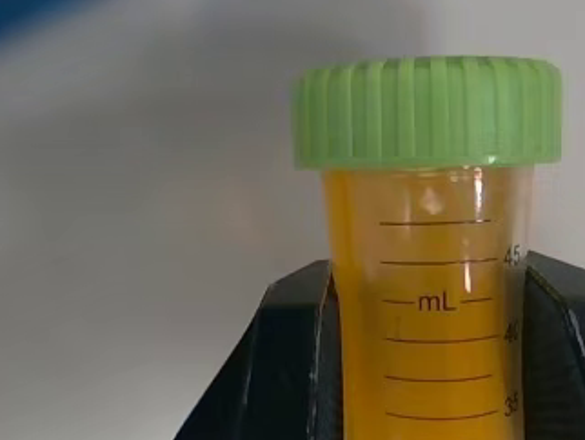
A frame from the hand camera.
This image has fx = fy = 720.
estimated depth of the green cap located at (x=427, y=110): 7.8 cm
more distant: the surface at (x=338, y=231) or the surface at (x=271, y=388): the surface at (x=338, y=231)
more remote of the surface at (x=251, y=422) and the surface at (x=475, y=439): the surface at (x=475, y=439)
